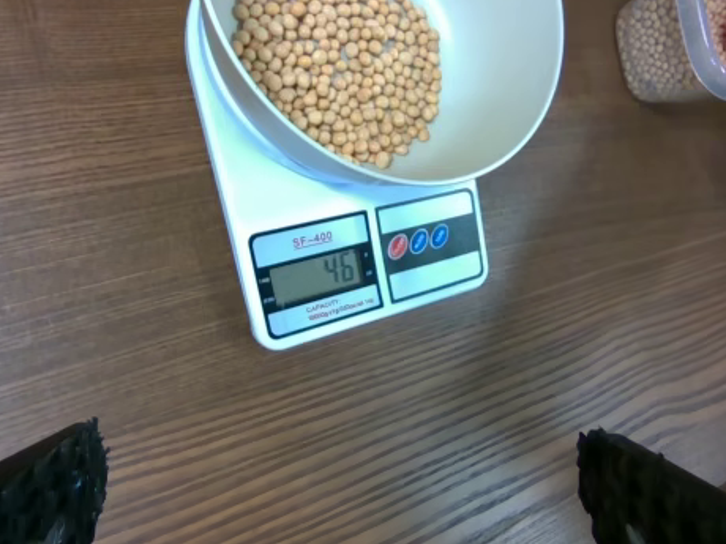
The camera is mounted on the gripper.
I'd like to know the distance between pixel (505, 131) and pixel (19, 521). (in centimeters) About 22.3 cm
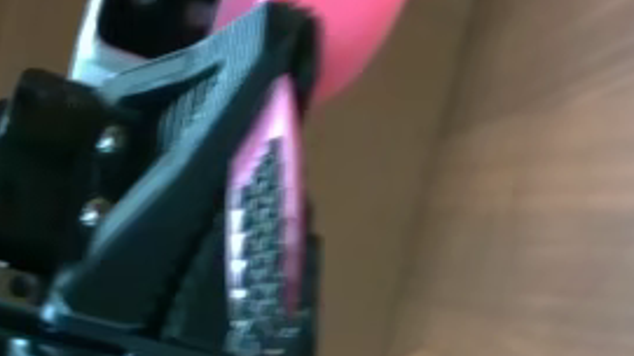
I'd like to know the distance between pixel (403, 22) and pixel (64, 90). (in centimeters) About 88.4 cm
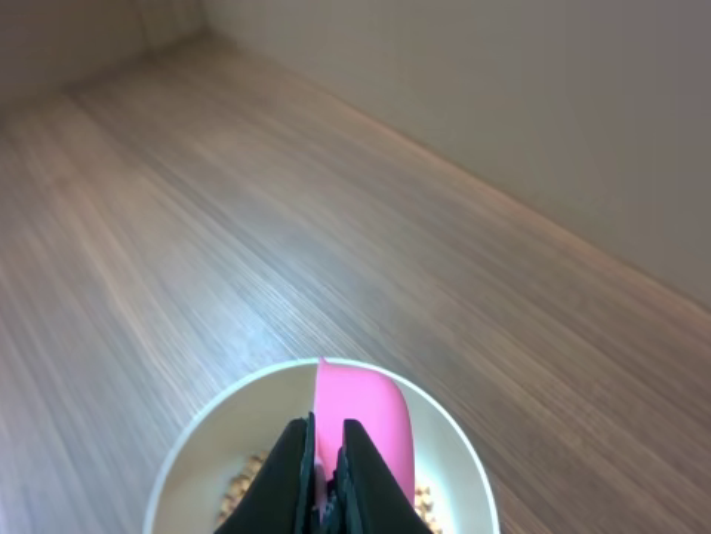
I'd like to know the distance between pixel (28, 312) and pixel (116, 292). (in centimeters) About 8.7 cm
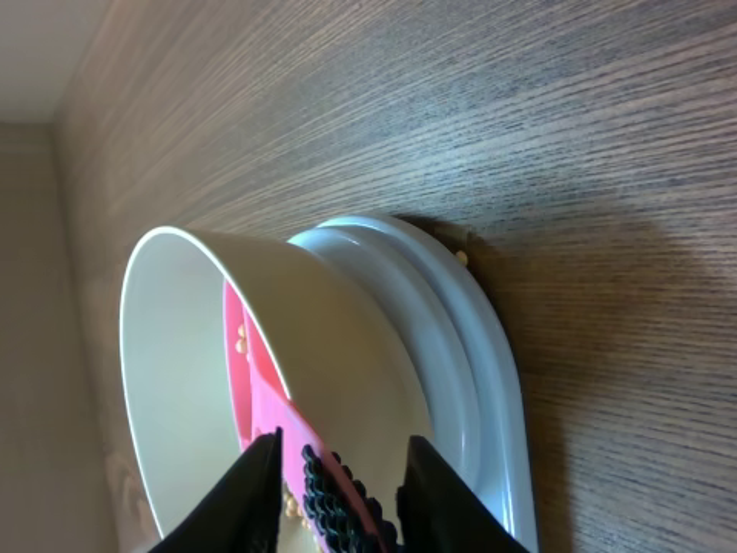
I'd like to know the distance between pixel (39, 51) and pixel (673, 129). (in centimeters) About 66.0 cm
